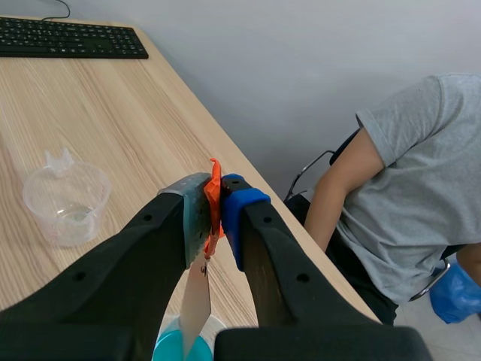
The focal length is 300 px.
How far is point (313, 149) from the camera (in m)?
1.08
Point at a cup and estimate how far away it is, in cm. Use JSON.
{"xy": [65, 193], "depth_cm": 44.1}
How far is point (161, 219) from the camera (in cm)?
8.7
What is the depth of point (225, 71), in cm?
89.1
